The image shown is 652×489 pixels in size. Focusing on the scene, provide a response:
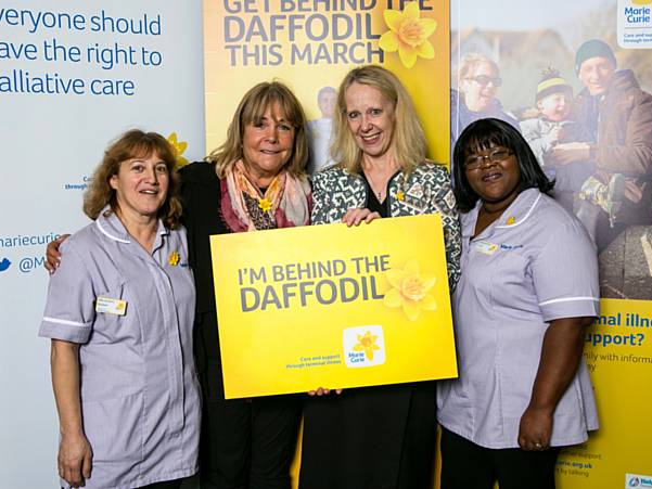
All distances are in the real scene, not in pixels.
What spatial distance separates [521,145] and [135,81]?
178 cm

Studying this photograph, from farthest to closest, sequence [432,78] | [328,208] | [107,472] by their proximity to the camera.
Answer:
[432,78] → [328,208] → [107,472]

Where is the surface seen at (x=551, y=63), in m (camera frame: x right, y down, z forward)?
(0.98, -0.79, 2.75)

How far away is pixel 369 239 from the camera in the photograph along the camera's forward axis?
2132mm

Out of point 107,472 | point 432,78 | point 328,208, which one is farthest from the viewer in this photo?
point 432,78

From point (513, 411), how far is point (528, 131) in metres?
1.30

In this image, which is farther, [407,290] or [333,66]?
[333,66]

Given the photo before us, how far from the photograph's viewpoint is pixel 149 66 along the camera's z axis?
2.96 meters

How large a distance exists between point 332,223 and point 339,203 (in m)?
0.21

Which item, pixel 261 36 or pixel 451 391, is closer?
pixel 451 391

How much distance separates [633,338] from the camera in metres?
2.71

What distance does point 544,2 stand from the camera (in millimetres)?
2737

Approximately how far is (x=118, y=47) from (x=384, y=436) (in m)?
2.04

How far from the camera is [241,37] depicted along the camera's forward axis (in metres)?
2.84

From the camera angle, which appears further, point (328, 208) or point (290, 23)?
point (290, 23)

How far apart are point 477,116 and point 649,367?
1.31 metres

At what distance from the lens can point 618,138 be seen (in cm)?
269

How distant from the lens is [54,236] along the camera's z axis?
110 inches

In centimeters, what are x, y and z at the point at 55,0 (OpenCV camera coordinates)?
(-116, -105, 273)

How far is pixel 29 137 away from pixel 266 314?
1.40 m

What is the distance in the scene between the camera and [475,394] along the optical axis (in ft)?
7.08

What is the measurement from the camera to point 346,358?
2.11 meters

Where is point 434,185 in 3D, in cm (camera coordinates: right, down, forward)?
(40, -21, 232)
